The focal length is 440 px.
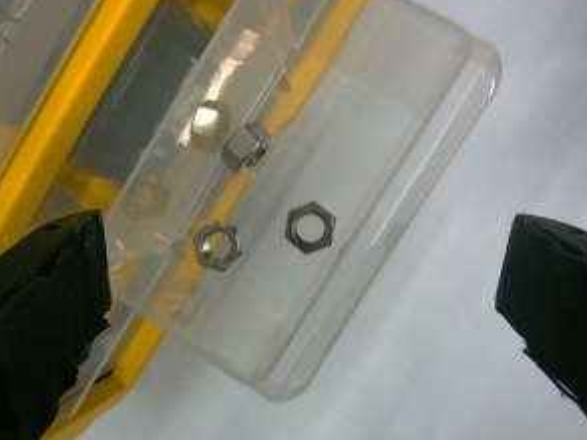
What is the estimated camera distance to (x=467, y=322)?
12.16 inches

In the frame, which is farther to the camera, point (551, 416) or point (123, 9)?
point (551, 416)

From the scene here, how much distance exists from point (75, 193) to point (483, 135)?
26.5cm

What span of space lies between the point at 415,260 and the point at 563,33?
0.608 ft

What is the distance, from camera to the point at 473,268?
31.0 cm

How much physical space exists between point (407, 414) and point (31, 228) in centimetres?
27.7

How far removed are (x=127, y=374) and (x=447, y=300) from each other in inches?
9.19

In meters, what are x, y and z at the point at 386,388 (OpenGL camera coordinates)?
(0.065, -0.119, -0.312)

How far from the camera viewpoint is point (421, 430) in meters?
0.309

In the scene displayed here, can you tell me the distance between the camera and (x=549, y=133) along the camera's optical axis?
308 mm

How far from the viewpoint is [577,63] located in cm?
30.8

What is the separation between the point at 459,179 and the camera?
313 millimetres

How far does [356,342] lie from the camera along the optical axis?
1.036 ft

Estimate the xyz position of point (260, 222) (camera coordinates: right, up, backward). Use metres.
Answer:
(-0.025, -0.001, -0.326)

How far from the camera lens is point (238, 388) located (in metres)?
0.324

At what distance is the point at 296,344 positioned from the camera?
0.125 metres

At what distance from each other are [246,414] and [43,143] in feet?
0.873

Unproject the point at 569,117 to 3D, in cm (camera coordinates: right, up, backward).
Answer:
(18.7, 7.0, -30.7)

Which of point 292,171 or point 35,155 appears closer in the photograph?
point 35,155
